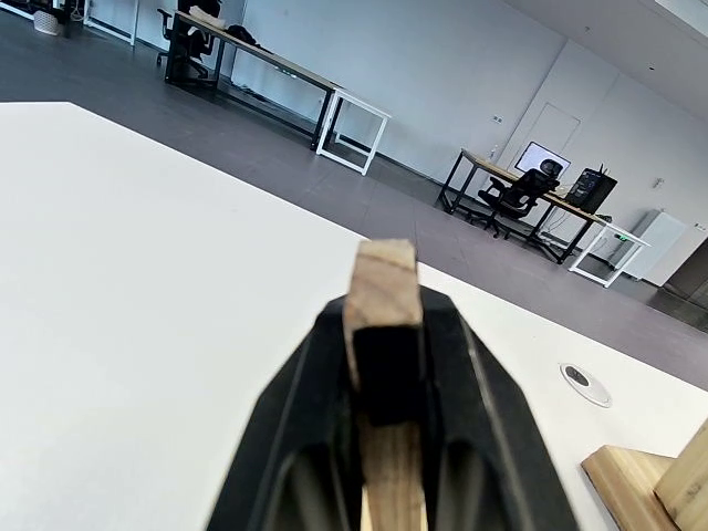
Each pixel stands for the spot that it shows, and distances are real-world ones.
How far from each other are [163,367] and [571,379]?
45.1 centimetres

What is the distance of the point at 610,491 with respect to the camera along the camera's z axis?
27.1cm

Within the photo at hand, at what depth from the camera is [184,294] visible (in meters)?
0.286

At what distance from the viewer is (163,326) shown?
0.819ft

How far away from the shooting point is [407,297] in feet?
0.211

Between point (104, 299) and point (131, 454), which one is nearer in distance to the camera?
point (131, 454)

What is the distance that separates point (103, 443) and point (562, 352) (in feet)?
1.695

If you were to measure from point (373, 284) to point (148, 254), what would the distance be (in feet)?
1.031

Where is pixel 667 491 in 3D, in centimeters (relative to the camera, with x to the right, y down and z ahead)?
(22.9, 15.8, 24.7)

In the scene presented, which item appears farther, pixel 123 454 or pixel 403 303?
pixel 123 454

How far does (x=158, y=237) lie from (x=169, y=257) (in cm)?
3.5

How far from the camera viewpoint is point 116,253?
11.62 inches

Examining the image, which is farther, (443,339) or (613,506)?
(613,506)

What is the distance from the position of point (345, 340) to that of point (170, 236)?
1.143 feet

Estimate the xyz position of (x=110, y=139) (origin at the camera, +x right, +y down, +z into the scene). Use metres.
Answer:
(-0.347, -0.194, 0.457)

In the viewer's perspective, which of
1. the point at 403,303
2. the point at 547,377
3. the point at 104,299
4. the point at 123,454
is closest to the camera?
the point at 403,303

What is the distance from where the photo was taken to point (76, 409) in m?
0.181

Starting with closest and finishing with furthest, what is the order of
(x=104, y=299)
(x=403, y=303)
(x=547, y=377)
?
(x=403, y=303) < (x=104, y=299) < (x=547, y=377)

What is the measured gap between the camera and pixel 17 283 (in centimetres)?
23.0

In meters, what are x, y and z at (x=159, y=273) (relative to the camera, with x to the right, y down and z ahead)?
(-0.180, -0.007, 0.296)

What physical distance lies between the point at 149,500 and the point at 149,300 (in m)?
0.154

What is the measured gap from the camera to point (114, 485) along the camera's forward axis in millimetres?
162

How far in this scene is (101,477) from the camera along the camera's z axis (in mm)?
162
